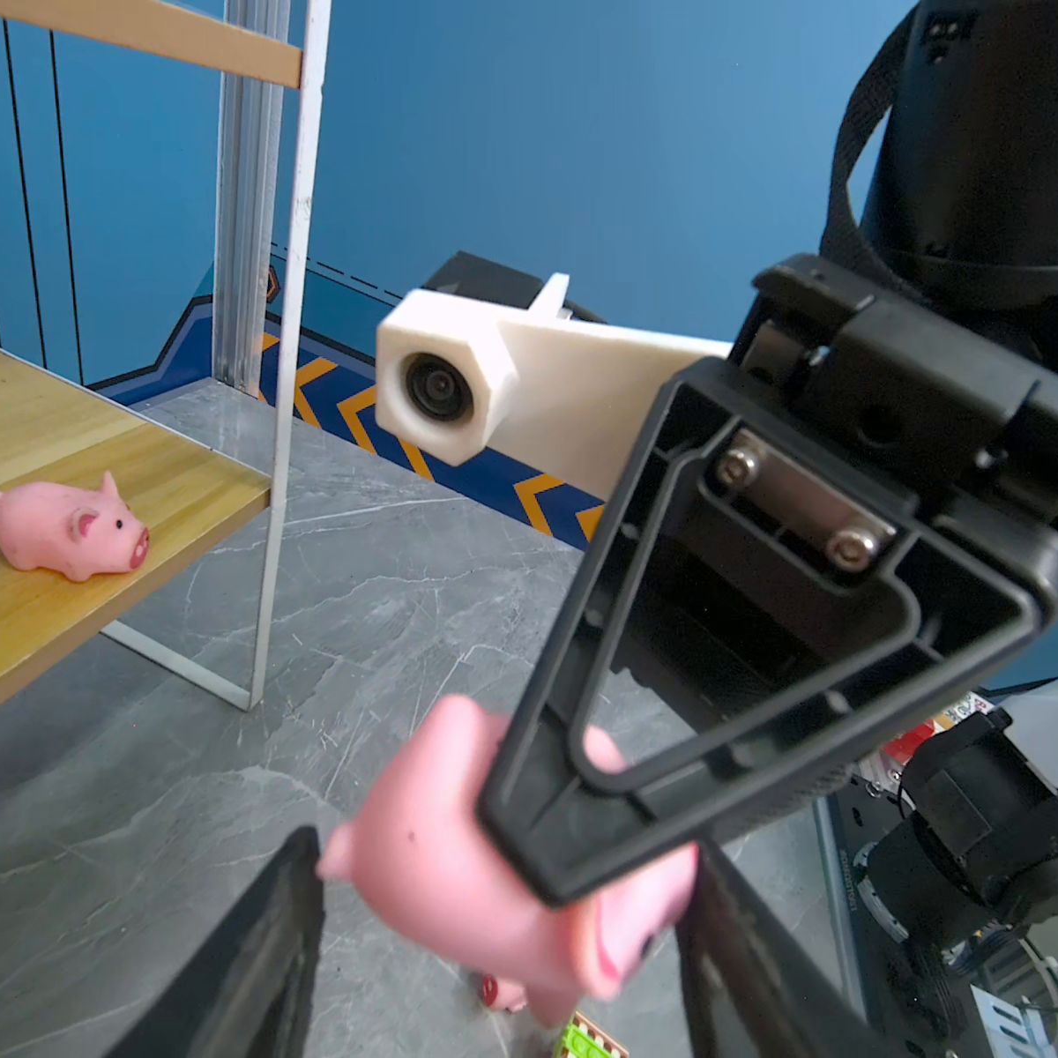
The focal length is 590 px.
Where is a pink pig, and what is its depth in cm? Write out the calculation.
Position in the image: (75, 531)
Opposite edges: (61, 485), (79, 581)
Size in the image = √((79 − 61)² + (581 − 485)²) = 98 px
Real size ≈ 3.3 cm
Depth = focal length × real size ÷ size in the image = 590 × 3.3 ÷ 98 = 19.9 cm
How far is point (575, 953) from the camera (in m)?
0.071
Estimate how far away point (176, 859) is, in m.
0.307
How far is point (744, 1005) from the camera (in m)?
0.073
